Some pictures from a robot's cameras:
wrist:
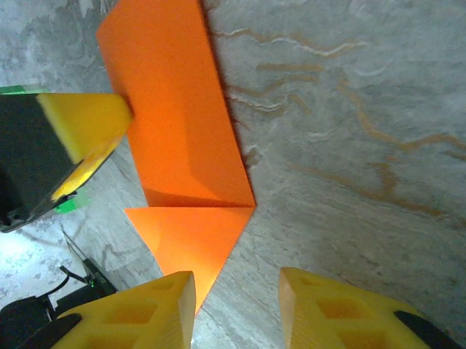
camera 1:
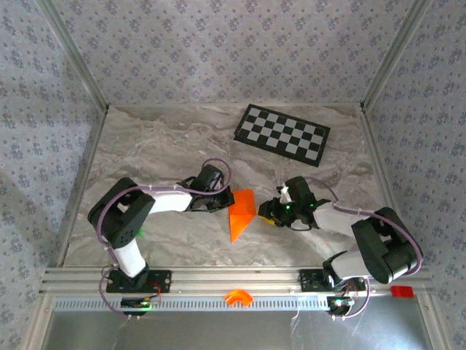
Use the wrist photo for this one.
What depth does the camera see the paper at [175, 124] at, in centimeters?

13.0

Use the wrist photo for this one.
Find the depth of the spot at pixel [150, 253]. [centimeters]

22.8

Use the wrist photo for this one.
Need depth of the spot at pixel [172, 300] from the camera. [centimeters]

7.0

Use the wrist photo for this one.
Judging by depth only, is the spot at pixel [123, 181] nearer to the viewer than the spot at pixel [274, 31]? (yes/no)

No.

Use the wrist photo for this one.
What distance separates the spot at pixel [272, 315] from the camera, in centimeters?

12.6

